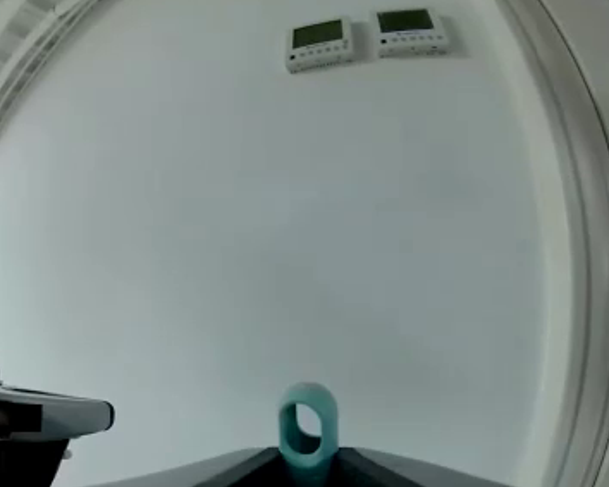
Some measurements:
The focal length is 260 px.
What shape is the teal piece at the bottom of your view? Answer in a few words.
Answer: An upright oval loop
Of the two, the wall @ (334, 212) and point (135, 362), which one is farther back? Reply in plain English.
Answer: Point (135, 362) is more distant.
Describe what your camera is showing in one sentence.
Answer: A plain pale wall with two small white control panels with dark screens mounted near the top, a teal loop at the bottom centre, and part of a grey and black object at the lower left.
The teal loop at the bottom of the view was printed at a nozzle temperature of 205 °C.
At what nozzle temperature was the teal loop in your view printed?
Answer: It was printed at 205 °C.
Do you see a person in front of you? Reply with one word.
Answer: No
